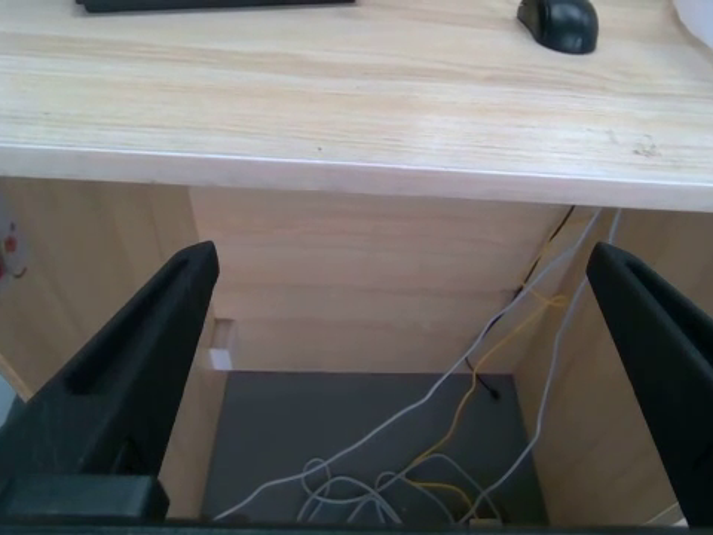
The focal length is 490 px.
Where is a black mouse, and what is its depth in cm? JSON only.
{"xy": [559, 23], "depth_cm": 38.3}
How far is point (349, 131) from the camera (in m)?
0.275
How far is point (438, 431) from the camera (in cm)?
113.4
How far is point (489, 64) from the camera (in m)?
0.353
